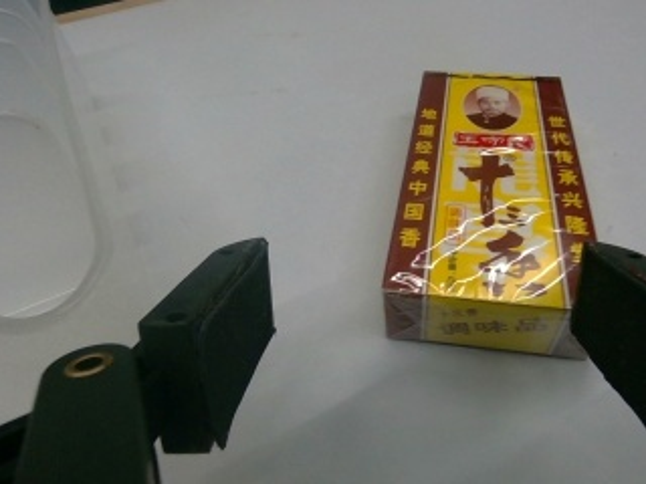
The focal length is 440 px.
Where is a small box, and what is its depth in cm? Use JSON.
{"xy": [493, 220], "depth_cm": 12.9}
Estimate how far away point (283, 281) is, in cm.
14.9
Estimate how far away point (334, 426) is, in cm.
11.6
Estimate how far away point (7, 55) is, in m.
0.211
